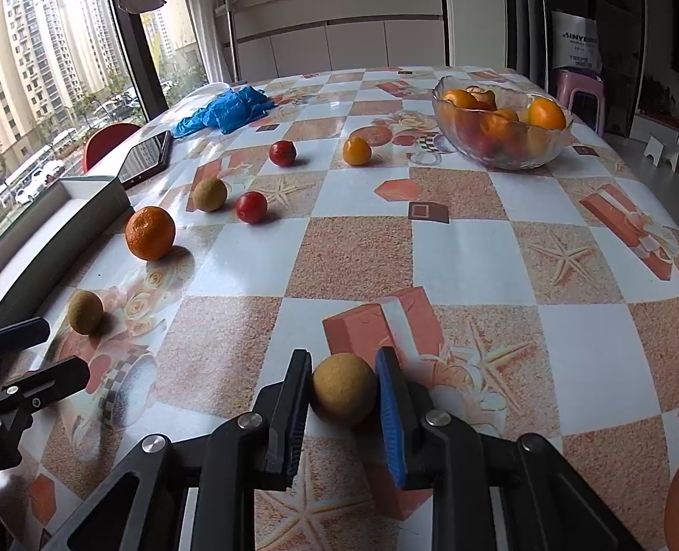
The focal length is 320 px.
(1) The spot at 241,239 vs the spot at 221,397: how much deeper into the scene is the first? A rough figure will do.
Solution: About 8 cm.
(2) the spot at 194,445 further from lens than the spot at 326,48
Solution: No.
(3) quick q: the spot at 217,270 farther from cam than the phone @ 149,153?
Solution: No.
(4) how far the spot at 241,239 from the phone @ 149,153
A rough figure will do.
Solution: About 29 cm.
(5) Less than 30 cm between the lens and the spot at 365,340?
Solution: Yes.
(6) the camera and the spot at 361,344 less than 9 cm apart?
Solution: No.
